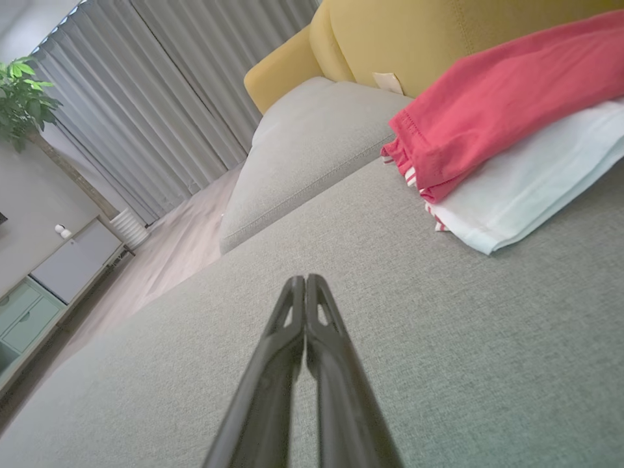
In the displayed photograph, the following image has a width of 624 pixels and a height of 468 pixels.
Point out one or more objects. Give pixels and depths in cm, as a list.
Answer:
- garment (535, 117): 19.3 cm
- plant (5, 91): 249.2 cm
- low cabinet (15, 312): 179.9 cm

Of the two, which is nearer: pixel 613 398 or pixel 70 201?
pixel 613 398

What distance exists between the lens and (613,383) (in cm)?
12.5

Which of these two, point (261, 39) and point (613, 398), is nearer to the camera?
point (613, 398)

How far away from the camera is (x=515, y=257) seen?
0.629 ft

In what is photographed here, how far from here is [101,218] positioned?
2.880m

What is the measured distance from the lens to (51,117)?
2.759 metres

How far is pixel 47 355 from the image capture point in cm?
204.6

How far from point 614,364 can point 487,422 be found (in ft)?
0.191

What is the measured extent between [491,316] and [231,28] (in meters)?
3.824

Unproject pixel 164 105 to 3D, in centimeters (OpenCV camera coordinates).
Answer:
(-159.1, -138.5, 350.3)

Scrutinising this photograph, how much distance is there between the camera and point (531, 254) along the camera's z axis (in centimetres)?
18.7

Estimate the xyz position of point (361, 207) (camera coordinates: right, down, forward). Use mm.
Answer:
(51, -27, 337)

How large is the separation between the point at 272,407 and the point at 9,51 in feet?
15.384

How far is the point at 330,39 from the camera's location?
1552mm

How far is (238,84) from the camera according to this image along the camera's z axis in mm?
3487

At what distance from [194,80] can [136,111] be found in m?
0.738

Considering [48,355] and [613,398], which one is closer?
[613,398]
